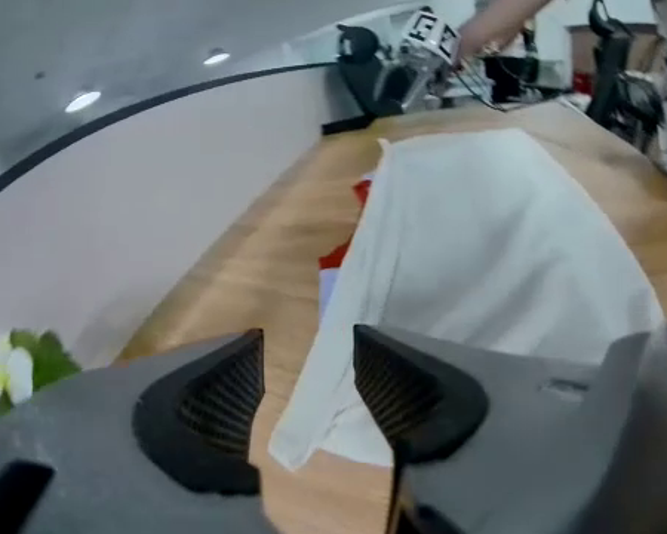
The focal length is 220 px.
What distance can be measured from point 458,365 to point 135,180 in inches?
13.76

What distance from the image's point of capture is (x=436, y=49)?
0.26 meters

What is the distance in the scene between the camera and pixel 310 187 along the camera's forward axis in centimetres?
40.7

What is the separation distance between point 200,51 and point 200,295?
6.38 meters

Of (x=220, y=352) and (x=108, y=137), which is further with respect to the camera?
(x=108, y=137)

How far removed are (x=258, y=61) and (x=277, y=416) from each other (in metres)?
6.63

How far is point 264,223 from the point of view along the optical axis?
0.35 meters

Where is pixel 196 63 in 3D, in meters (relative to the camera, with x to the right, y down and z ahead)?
(-3.284, -4.893, 3.398)

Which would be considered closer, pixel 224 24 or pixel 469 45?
pixel 469 45

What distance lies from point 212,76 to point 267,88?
6504mm

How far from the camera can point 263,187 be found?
444 mm

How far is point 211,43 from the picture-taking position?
3016 millimetres

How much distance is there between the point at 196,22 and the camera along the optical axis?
88.80 inches

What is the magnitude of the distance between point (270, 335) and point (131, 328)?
0.685 feet

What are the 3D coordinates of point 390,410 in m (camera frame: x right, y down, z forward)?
(0.021, 0.053, 0.078)

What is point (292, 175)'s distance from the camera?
1.566ft

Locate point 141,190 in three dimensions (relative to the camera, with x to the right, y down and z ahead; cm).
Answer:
(-25.0, -9.0, 21.7)

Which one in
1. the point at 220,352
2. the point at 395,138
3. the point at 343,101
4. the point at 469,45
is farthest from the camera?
the point at 343,101

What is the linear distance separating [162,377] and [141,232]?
27.9 centimetres

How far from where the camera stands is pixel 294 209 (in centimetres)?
35.9

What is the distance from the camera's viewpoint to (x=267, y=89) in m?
0.40

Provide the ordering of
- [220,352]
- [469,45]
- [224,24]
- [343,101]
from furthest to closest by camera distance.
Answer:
1. [224,24]
2. [343,101]
3. [469,45]
4. [220,352]

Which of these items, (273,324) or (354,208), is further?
(354,208)
